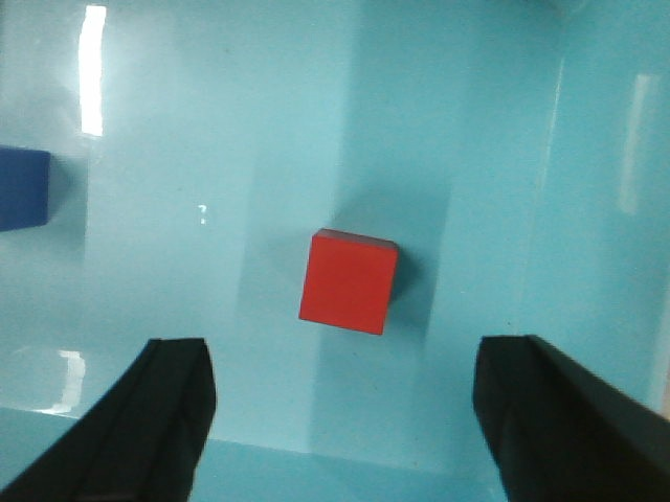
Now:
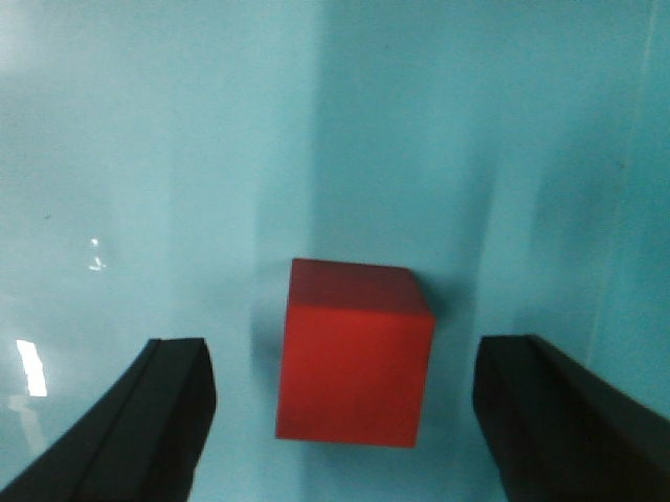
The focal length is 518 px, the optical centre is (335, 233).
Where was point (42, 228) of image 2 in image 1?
[176, 196]
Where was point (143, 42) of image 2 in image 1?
[249, 95]
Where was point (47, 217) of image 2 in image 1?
[180, 189]
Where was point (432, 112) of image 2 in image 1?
[413, 145]
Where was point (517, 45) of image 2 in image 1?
[466, 110]
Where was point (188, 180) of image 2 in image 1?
[264, 175]
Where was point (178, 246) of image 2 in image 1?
[252, 214]
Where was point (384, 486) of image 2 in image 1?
[368, 398]
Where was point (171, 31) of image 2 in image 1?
[265, 90]
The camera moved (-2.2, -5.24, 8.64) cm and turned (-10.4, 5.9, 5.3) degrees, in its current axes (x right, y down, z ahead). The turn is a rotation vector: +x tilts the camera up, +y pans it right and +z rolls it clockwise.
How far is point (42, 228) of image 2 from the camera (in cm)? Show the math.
Match in image 1: (176, 196)
Lens distortion: small
With the camera's turn undone = (176, 196) rotated by (10.4, -5.9, -5.3) degrees = (102, 115)
Shift in y = 115 − 228 = -113 px
Pixels from centre = 115 − 233 = -118 px
Depth = (focal length × move down − pixels from centre × move ahead) ÷ shift = (518 × (-5.24) − (-118) × 8.64) ÷ (-113) = (-2714.32 − (-1019.52)) ÷ (-113) = -1694.8 ÷ (-113) = 15.0 cm
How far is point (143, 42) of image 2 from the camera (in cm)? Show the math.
Match in image 1: (249, 95)
Lens distortion: small
With the camera's turn undone = (249, 95) rotated by (10.4, -5.9, -5.3) degrees = (167, -5)
Shift in y = -5 − 42 = -47 px
Pixels from centre = -5 − 233 = -238 px
Depth = (focal length × move down − pixels from centre × move ahead) ÷ shift = (518 × (-5.24) − (-238) × 8.64) ÷ (-47) = (-2714.32 − (-2056.32)) ÷ (-47) = -658 ÷ (-47) = 14.0 cm
